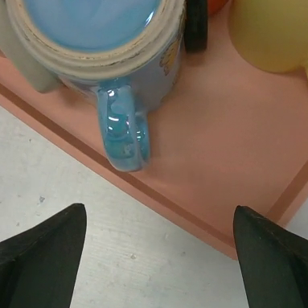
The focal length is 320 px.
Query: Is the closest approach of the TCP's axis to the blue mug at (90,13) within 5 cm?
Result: Nope.
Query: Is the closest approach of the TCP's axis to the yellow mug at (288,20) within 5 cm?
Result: Nope.
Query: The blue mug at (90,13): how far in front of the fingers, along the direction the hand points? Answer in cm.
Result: About 6.4 cm.
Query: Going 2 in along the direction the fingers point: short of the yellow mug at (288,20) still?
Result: Yep.
